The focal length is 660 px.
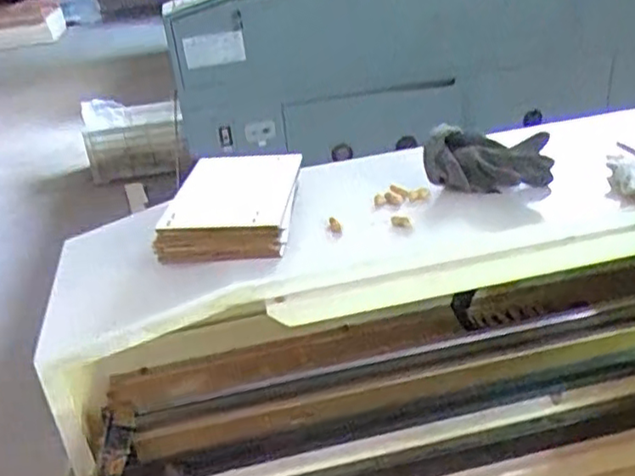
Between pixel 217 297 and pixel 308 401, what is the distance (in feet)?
0.615

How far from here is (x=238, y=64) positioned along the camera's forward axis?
173.2 cm

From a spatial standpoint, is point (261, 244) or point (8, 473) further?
point (8, 473)

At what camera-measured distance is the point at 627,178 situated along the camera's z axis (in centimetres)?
69.5

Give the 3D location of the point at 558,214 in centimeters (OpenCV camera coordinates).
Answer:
(25.9, -2.5, 71.6)

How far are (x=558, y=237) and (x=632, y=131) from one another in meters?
0.239

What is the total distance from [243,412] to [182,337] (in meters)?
0.198

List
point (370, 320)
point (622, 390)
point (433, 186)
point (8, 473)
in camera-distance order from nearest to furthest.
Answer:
1. point (433, 186)
2. point (622, 390)
3. point (370, 320)
4. point (8, 473)

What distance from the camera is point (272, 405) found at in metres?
0.742

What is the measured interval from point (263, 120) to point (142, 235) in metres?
1.270

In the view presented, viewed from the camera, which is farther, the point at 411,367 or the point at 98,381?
the point at 98,381

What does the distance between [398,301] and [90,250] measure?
36.3cm

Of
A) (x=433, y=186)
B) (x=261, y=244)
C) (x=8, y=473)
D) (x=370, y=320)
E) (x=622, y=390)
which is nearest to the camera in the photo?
(x=261, y=244)

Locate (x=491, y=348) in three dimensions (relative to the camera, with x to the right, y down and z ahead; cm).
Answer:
(20.5, 13.1, 78.5)

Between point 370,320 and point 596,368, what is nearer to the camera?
point 596,368

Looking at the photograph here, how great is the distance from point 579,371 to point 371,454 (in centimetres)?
27.1

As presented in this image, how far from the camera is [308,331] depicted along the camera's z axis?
37.28 inches

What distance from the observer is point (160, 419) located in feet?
2.450

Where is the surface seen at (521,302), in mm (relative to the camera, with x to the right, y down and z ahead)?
(285, 89, 925)

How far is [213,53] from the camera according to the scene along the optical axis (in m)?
1.673

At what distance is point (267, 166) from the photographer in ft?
2.479

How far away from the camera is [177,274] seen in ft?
2.301

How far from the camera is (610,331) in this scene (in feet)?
2.625
